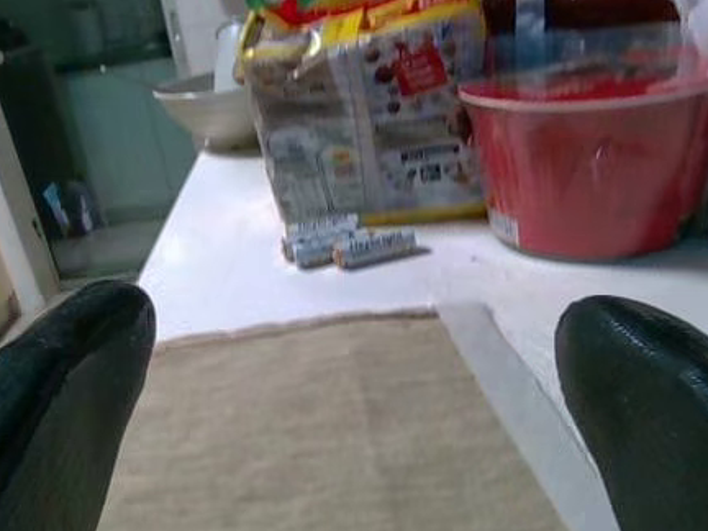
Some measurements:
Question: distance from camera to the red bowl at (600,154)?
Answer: 0.308 meters or so.

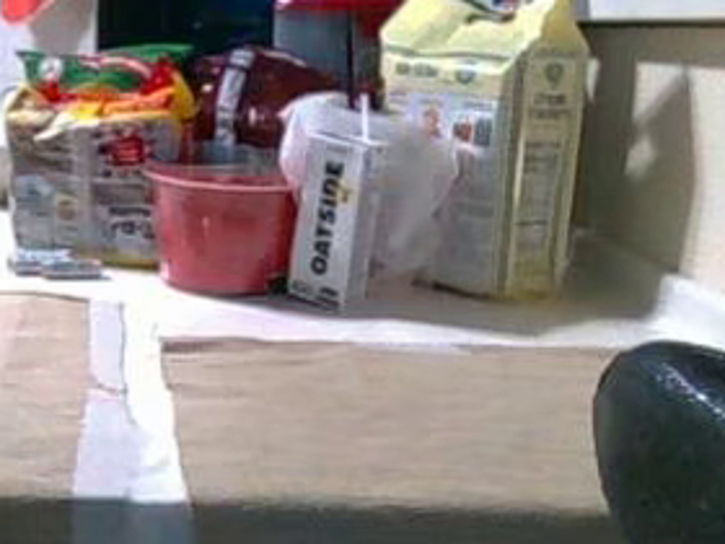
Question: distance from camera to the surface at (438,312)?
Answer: 0.734 meters or so.

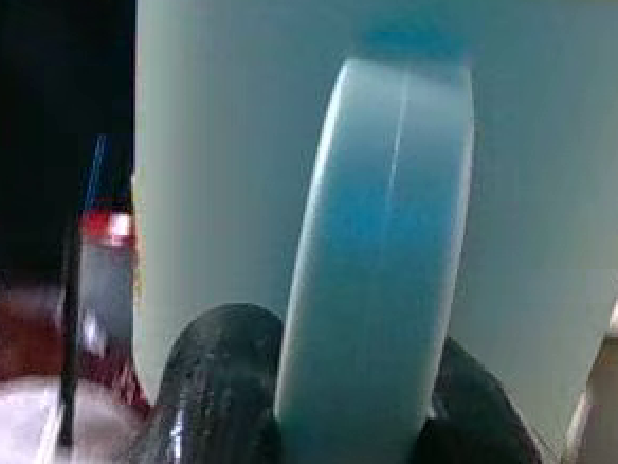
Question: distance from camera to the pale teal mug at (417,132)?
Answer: 0.073 meters or so.

